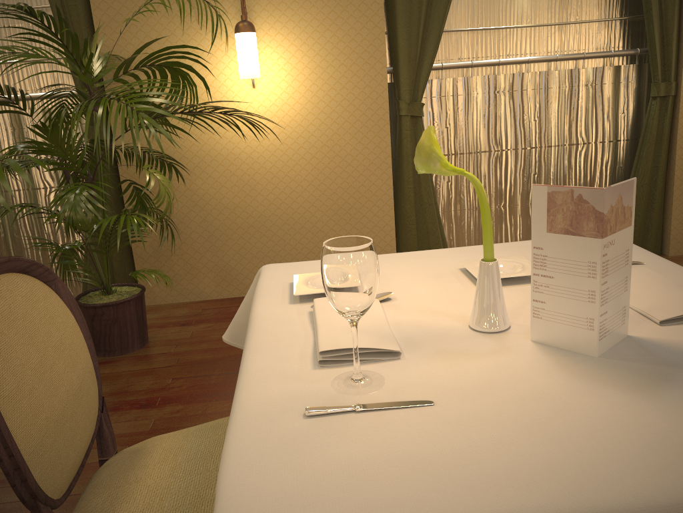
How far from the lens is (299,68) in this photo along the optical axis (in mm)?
3479

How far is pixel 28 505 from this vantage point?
3.18ft

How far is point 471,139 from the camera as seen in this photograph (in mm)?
3843

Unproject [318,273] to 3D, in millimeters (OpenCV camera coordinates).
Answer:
(-56, 42, 1444)

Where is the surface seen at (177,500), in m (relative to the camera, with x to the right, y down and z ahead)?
(-0.30, 0.45, 1.09)

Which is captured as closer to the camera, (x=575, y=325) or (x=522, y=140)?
(x=575, y=325)

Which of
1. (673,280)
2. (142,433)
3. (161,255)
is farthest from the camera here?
(161,255)

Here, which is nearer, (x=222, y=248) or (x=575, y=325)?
(x=575, y=325)

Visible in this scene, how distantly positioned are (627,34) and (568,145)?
78 cm

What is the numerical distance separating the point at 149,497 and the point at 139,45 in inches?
115

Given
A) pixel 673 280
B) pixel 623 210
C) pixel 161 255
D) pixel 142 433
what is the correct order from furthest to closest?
1. pixel 161 255
2. pixel 142 433
3. pixel 673 280
4. pixel 623 210

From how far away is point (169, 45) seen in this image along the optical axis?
339cm

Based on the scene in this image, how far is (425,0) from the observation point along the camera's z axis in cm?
345

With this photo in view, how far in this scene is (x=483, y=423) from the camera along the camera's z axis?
791 mm

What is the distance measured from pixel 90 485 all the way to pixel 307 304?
1.87 ft

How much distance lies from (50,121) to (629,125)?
3.45 m

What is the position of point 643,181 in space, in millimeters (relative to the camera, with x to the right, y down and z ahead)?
(1960, -487, 3841)

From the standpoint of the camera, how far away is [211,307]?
3.64 meters

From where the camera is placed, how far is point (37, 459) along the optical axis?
99 centimetres

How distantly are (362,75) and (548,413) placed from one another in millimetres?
3010

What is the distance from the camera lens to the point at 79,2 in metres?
3.31

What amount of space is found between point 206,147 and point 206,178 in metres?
0.18

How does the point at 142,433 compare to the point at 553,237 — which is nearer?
the point at 553,237
